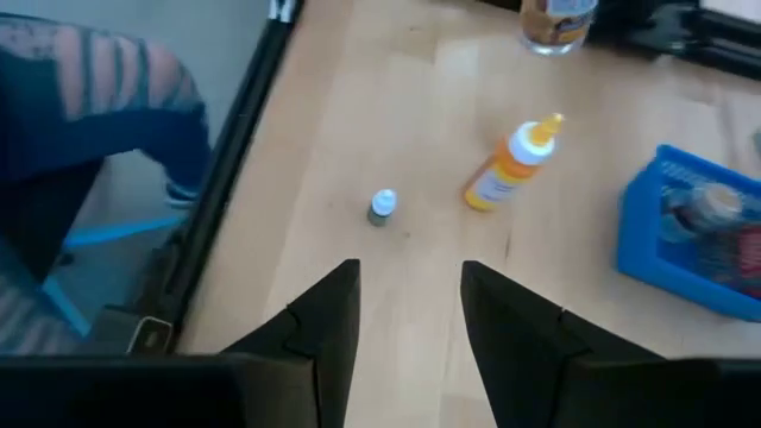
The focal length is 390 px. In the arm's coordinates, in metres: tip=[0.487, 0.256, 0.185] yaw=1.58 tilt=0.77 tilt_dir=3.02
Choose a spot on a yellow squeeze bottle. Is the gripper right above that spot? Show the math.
Yellow squeeze bottle: at (511, 165)
Where the gripper would land: (361, 339)
Offset right in the image ≈ 0.099 m
Offset up in the image ≈ 0.112 m
Image right, in the arm's axes = (cos(yaw), sin(yaw)) = (cos(1.58), sin(1.58)) = (-0.009, 1.000)
Image up, in the arm's axes = (-sin(yaw), cos(yaw)) = (-1.000, -0.009)
Move = offset right × image right + offset up × image up = 0.099 × (-0.009, 1.000) + 0.112 × (-1.000, -0.009) = (-0.113, 0.098) m
Target = tip + move = (0.487, 0.256) + (-0.113, 0.098) = (0.374, 0.354) m
Length of the move = √((-0.113)² + 0.098²) = 0.150 m
Lined up (within 0.02 m)? 0.150 ≥ 0.02, so no
